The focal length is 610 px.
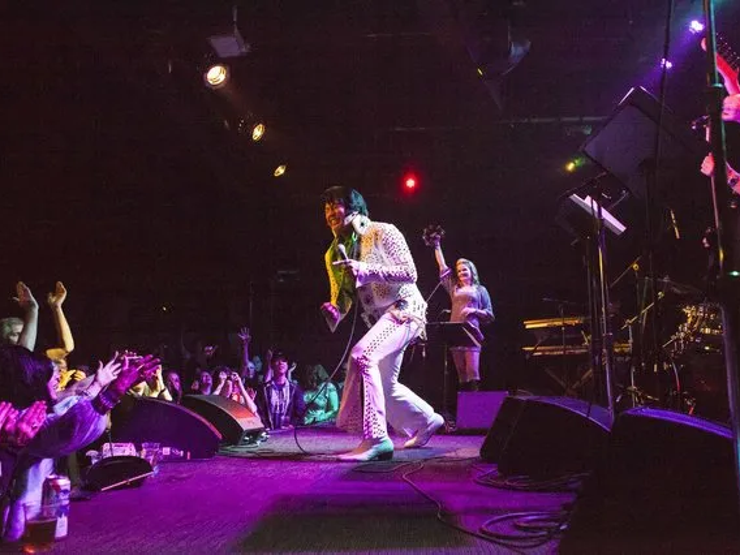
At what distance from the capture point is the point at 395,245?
15.1ft

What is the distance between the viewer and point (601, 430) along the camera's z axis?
299cm

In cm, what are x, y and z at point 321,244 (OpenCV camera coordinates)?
(-112, -76, 1386)

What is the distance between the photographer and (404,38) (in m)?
7.26

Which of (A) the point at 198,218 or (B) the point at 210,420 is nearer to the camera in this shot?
(B) the point at 210,420

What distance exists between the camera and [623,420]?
2.14 metres

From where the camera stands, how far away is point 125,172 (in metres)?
9.00

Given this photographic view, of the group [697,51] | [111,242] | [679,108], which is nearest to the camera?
[697,51]

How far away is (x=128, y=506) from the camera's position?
2.97 meters

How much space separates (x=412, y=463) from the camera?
4.16m

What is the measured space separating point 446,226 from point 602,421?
33.2ft

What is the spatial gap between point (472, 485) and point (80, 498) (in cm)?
209

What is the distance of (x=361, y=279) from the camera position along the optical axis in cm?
441

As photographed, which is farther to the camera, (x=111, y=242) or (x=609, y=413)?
(x=111, y=242)

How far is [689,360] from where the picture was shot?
5.65m

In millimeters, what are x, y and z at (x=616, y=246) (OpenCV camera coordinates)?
(4820, -598, 11820)

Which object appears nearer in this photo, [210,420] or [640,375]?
[640,375]

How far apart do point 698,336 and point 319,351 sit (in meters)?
9.25

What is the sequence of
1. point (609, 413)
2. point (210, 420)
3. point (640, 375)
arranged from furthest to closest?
point (210, 420)
point (640, 375)
point (609, 413)

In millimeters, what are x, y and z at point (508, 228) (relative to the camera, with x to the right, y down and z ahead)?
(2902, -1022, 12670)

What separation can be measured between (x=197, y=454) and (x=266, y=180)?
22.8 feet

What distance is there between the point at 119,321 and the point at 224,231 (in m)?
3.14

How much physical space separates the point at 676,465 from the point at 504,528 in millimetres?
687
